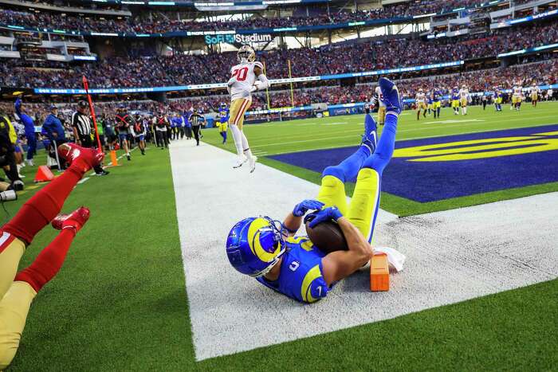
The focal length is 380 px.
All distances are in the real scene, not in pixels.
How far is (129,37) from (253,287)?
64.0 meters

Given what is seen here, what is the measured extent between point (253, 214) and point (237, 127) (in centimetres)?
341

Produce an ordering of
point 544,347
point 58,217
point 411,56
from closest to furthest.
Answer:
point 544,347
point 58,217
point 411,56

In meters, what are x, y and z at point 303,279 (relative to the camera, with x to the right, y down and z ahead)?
(0.16, 0.62, 2.54)

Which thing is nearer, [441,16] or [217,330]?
[217,330]

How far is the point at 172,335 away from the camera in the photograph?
2.41 metres

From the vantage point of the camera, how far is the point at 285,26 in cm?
6225

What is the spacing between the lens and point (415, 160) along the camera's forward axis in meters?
8.06

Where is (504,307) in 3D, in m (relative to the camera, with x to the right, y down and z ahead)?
(1.35, 0.72, 2.28)

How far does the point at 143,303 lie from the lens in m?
2.89

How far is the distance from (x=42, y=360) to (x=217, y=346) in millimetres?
1047

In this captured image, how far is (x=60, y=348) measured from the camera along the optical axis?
2.38 metres

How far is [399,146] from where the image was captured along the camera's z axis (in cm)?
1085

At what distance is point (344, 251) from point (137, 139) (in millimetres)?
19761

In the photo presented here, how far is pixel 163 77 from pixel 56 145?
46910 millimetres

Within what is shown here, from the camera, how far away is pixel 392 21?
64562 millimetres

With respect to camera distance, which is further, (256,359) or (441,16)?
(441,16)

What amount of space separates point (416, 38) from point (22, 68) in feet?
193

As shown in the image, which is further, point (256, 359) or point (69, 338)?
point (69, 338)

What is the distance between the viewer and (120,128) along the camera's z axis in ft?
49.2

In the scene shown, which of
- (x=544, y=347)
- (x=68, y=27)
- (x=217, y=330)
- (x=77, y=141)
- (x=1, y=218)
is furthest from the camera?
(x=68, y=27)

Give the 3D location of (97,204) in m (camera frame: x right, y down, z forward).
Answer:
(-3.28, 0.33, 6.89)

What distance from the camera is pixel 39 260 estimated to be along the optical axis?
2539 mm
